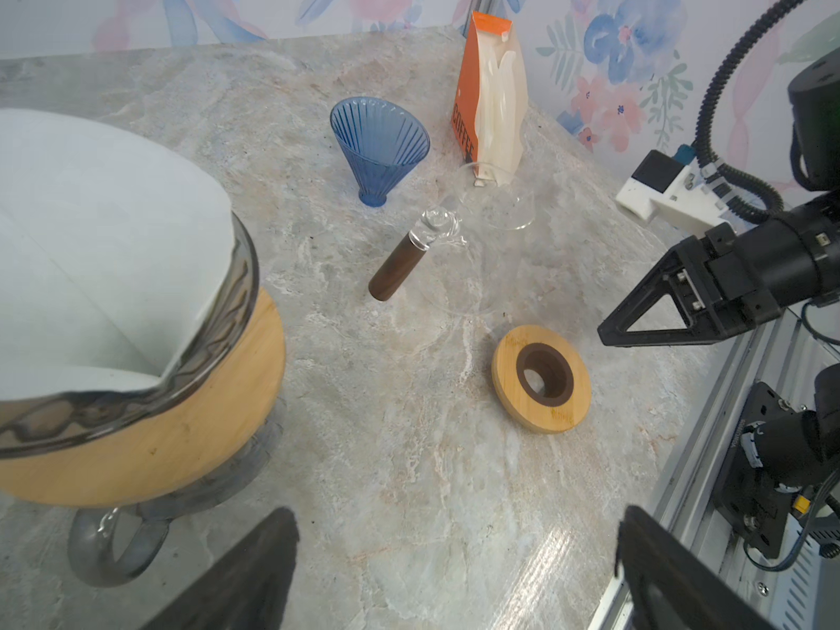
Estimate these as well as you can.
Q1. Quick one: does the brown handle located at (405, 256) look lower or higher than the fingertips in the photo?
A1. In the photo, the brown handle located at (405, 256) appears higher than the fingertips.

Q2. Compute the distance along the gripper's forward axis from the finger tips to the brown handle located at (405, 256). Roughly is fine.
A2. 21 centimetres from the fingertips.

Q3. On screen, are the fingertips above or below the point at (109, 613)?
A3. In the photo, the fingertips are above the point at (109, 613).

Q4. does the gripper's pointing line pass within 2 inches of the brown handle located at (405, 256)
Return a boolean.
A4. true

